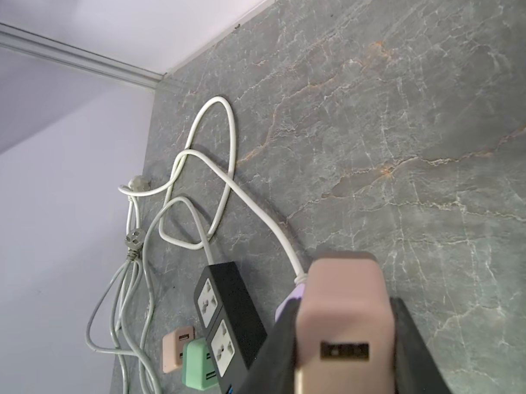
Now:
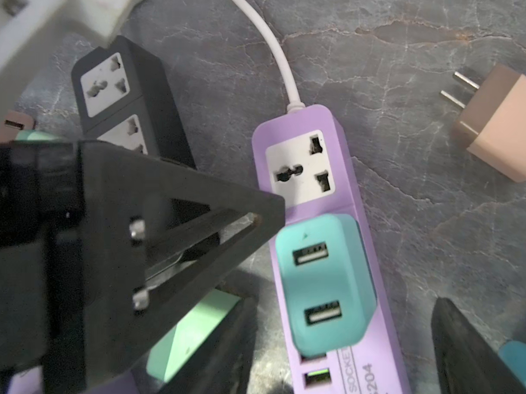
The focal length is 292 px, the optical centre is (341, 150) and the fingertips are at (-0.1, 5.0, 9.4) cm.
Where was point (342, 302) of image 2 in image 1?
out of view
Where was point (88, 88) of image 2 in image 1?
[201, 307]
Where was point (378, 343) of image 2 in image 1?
out of view
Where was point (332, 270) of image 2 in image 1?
out of view
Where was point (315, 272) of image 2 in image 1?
out of view
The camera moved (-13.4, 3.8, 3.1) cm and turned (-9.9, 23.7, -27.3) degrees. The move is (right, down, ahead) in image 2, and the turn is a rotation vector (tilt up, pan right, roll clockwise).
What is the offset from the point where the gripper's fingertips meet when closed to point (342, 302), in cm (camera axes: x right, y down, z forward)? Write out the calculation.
Match in image 1: out of view, so can't triangulate
Estimated depth ~ 9.6 cm
Right of the camera ~ 0.0 cm
Down from the camera ~ 4.7 cm
Offset = (right, down, depth) - fingertips = (0.0, 4.7, 9.6) - (-0.1, 5.0, 9.4) = (0.1, -0.3, 0.2) cm
Between the fingers? yes
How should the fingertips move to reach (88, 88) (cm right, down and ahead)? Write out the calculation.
Match in image 1: (201, 307)
Lens distortion: small
With the camera's turn undone = (201, 307) rotated by (9.9, -23.7, 27.3) degrees = (-52, 158)
Parallax in x = -52 - 88 = -140 px
Pixels from centre = -52 - 341 = -393 px
Depth = (focal length * move right - pixels from centre * move ahead) / parallax = (292 * (-13.4) - (-393) * 3.1) / (-140) = (-3912.8 - (-1218.3)) / (-140) = -2694.5 / (-140) = 19.2 cm
Right of the camera ~ -16.8 cm
Down from the camera ~ -3.8 cm
Offset = (right, down, depth) - fingertips = (-16.8, -3.8, 19.2) - (-0.1, 5.0, 9.4) = (-16.7, -8.8, 9.8) cm
Between the fingers? no
